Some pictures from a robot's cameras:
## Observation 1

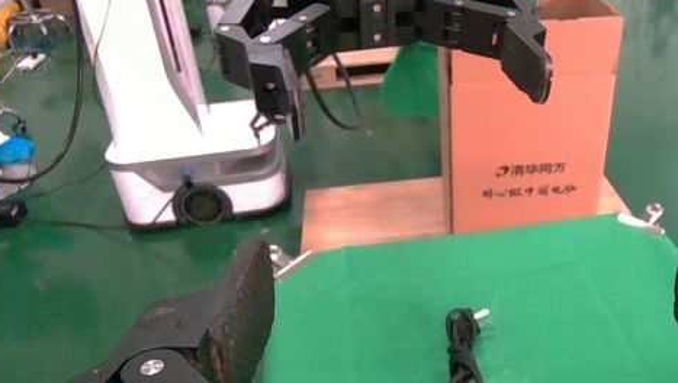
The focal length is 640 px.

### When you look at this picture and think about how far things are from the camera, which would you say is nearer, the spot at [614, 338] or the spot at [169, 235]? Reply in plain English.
The spot at [614, 338].

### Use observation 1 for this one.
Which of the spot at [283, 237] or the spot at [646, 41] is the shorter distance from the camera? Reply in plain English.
The spot at [283, 237], I think.

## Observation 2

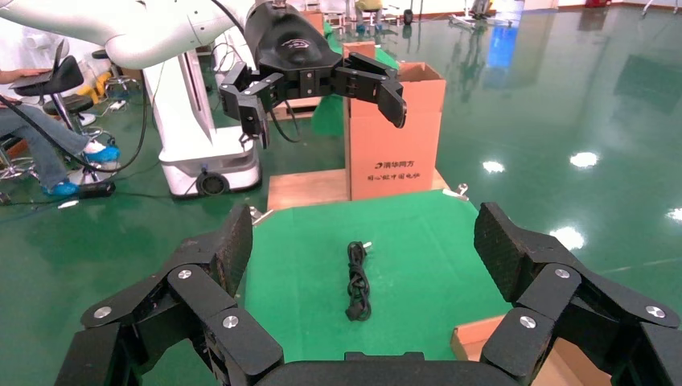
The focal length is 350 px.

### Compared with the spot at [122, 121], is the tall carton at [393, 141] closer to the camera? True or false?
true

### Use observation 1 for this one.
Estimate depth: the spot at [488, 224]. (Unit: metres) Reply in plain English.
About 1.65 metres.

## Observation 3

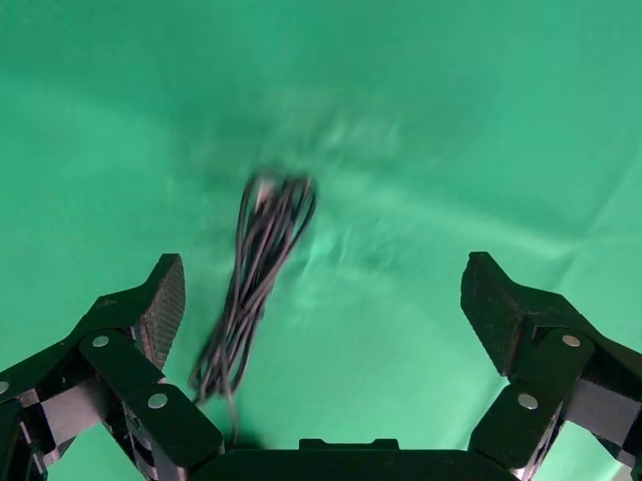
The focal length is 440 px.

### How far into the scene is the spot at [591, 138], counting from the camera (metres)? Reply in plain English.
It's roughly 0.24 metres from the lens.

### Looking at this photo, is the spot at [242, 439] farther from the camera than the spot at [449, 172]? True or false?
true

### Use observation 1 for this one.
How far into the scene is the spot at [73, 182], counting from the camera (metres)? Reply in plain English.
2.80 metres.

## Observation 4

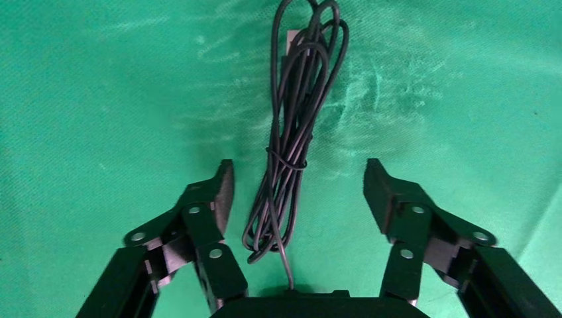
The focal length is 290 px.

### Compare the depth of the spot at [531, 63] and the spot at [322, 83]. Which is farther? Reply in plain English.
The spot at [531, 63] lies farther out.

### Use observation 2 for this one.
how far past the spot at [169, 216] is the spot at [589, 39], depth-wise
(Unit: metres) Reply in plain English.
The spot at [589, 39] is farther by 2.72 metres.

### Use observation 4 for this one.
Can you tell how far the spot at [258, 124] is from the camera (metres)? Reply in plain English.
Its depth is about 0.17 metres.

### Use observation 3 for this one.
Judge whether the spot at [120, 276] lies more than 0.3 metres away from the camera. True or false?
false

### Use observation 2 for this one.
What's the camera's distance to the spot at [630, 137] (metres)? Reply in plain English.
Approximately 2.60 metres.

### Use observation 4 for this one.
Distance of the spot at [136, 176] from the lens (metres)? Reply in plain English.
0.17 metres.

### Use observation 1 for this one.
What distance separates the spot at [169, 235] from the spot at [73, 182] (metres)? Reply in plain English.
approx 0.67 metres

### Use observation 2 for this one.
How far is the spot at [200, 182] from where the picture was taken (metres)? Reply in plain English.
It's about 2.16 metres away.

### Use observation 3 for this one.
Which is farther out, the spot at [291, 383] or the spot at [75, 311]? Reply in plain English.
The spot at [291, 383], it's more distant.

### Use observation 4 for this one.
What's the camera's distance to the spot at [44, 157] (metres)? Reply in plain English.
0.16 metres, roughly.

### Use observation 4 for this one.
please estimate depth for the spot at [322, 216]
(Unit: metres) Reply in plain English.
Looks like 0.19 metres.

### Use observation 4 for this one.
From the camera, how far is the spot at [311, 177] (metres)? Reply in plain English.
The camera is 0.18 metres from the spot at [311, 177].

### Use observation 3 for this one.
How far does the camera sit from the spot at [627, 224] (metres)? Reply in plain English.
0.26 metres from the camera.

